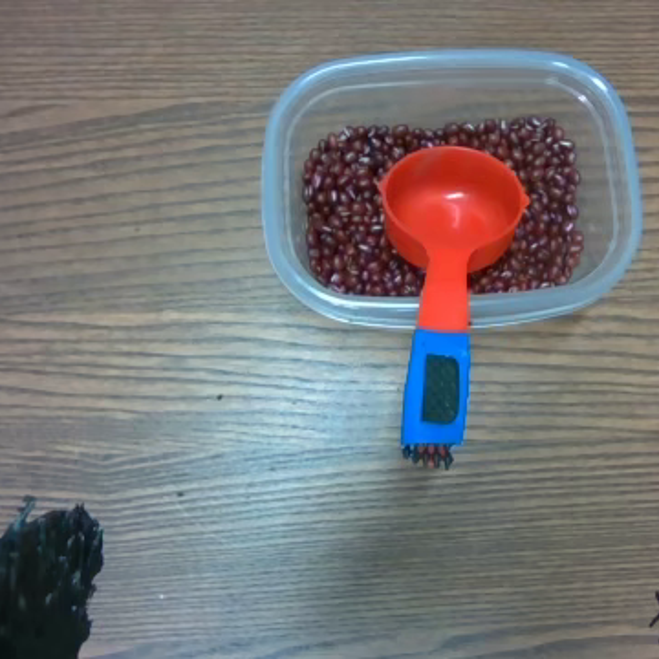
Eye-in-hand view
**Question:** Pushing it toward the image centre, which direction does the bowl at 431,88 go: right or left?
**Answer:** left

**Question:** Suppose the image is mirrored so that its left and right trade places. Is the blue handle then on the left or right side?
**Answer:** left

